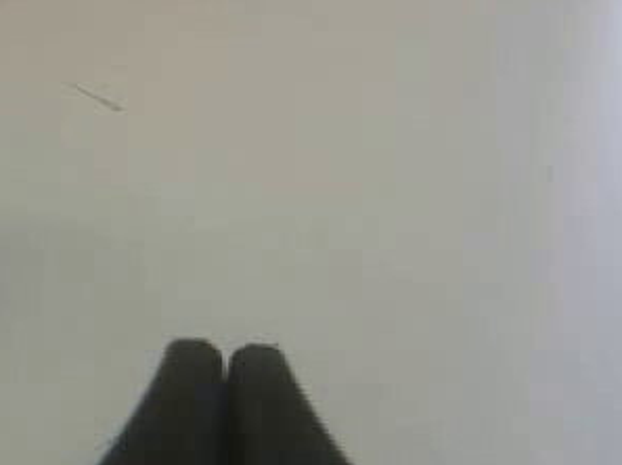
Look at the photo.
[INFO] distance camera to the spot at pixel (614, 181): 433 millimetres.
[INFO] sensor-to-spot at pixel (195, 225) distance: 406 millimetres.
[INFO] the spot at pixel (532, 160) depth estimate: 442 millimetres.
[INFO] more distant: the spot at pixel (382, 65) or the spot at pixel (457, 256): The spot at pixel (382, 65).
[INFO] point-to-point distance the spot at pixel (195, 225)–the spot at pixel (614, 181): 171 millimetres.
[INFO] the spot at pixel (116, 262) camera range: 388 millimetres.
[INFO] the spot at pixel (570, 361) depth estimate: 353 millimetres.
